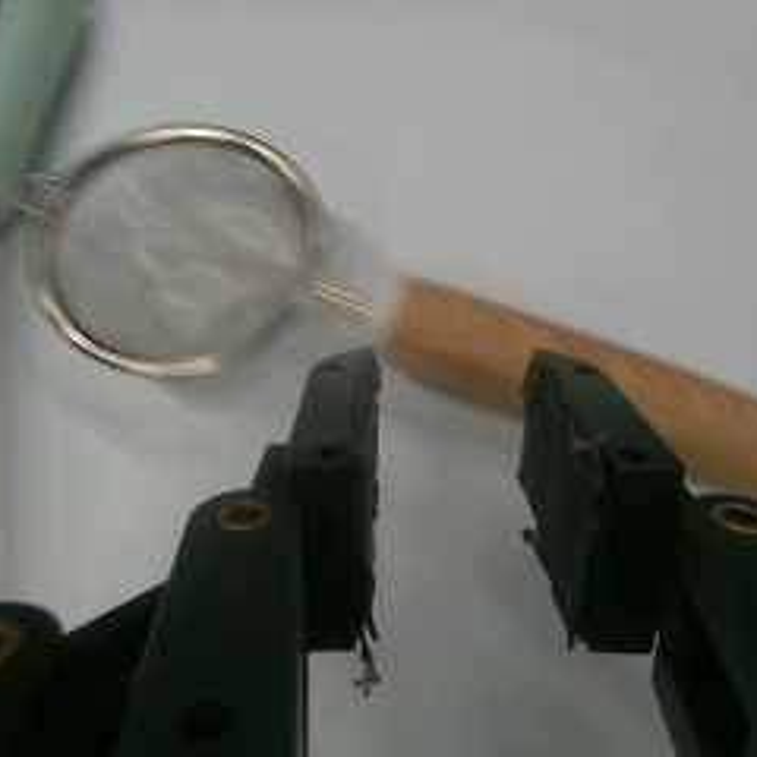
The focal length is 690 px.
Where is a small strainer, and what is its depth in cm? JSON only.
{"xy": [175, 250], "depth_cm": 19.6}
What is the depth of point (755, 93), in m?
0.230
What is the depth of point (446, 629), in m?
0.148
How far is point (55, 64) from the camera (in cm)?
22.4
